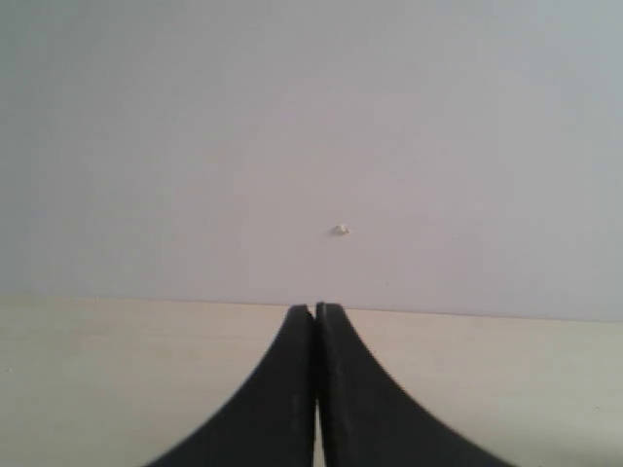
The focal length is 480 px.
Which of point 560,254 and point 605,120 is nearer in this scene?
point 605,120

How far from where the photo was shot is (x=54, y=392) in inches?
19.00

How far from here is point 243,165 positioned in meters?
0.633

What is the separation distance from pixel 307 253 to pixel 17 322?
0.378m

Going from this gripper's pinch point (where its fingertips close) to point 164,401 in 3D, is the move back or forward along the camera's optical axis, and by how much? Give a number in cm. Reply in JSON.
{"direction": "forward", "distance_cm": 36.7}

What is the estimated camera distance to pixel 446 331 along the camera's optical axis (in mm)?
698

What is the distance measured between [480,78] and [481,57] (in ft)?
0.082

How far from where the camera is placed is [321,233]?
0.679 metres

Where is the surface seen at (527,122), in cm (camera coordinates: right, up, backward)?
(29.3, 12.1, -65.1)

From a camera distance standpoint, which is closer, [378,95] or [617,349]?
[378,95]

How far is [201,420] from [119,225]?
0.978 ft

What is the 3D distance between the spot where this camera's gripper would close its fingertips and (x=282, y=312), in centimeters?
59.1

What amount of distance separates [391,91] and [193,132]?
0.260 metres

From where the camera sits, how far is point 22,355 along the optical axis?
21.13 inches

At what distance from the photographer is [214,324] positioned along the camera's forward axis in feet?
2.116

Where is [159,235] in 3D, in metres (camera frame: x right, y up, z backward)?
(-0.205, -0.033, -0.655)

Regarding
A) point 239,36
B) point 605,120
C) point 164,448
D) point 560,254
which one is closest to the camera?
point 164,448

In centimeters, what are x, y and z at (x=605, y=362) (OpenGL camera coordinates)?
(40.6, -20.6, -66.3)

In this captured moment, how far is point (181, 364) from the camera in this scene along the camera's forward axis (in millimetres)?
549

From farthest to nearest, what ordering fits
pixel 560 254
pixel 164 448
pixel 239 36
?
pixel 560 254 > pixel 239 36 > pixel 164 448

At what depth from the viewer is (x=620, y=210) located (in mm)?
711

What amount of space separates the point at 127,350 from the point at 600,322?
0.720 meters

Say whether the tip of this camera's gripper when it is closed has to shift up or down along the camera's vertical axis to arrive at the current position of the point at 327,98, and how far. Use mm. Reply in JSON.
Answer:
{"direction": "up", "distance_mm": 177}

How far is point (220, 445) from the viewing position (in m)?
0.063

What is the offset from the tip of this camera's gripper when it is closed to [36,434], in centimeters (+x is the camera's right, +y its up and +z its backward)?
(-24.2, -16.4, -30.6)

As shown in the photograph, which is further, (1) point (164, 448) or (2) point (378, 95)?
(2) point (378, 95)

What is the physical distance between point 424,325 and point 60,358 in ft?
1.566
